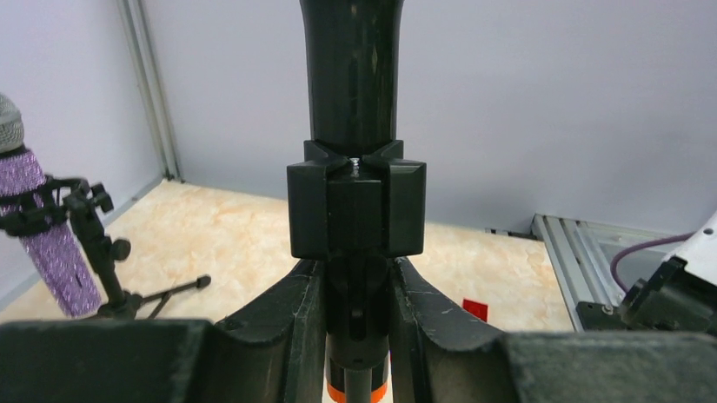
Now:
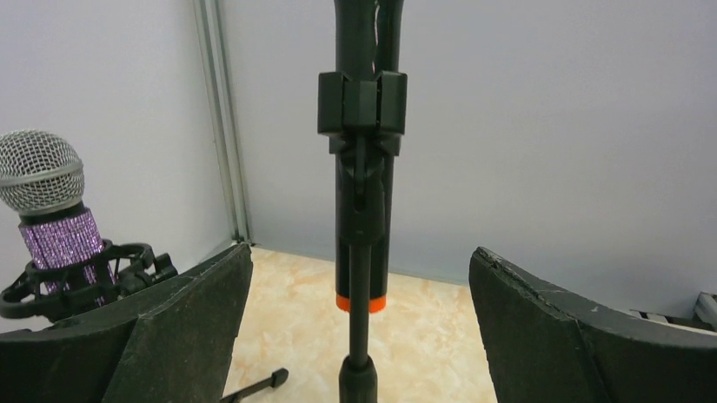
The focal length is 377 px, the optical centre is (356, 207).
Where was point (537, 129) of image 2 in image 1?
[417, 84]
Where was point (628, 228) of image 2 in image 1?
[486, 165]
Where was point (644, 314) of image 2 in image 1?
[494, 231]
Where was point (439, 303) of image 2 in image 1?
hidden
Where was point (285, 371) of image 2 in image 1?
[208, 277]
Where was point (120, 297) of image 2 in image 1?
[68, 214]
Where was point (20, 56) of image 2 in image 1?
out of view
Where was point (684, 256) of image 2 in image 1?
[524, 186]
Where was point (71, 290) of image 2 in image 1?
[25, 210]
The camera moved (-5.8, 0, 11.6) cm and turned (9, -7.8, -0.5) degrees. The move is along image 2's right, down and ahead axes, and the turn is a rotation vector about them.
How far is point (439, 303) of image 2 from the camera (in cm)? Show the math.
Same point in image 1: hidden, so can't triangulate
Depth by eye ≈ 50.7 cm
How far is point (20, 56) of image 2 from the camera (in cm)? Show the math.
Same point in image 1: out of view, so can't triangulate
Depth by eye ≈ 34.9 cm
